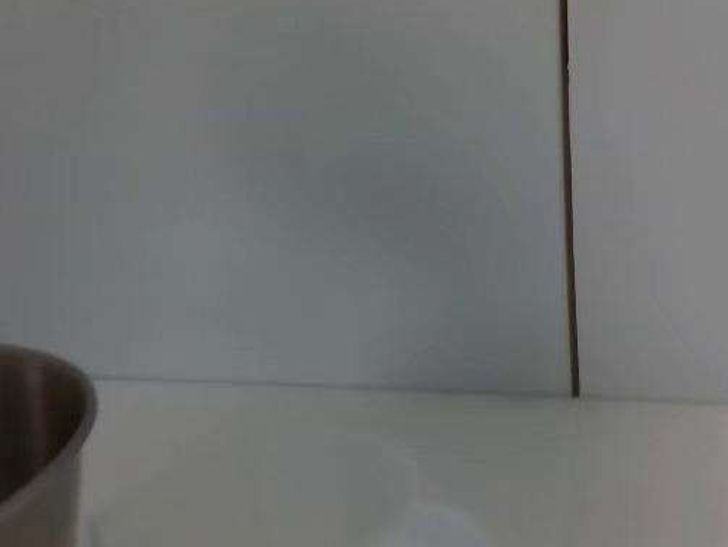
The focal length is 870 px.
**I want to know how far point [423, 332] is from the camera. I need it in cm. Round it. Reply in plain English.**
Measured from the camera, point [423, 332] is 47 centimeters away.

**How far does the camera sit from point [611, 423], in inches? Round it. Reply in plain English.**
The z-distance from the camera to point [611, 423] is 17 inches.

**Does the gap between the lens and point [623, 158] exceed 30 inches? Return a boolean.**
False

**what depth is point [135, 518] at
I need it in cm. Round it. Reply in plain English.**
Relative to the camera, point [135, 518] sits at a depth of 39 centimeters.

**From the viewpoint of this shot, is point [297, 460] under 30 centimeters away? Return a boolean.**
False

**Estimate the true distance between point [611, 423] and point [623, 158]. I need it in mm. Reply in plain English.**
Measured in 3D, the distance from point [611, 423] to point [623, 158] is 127 millimeters.

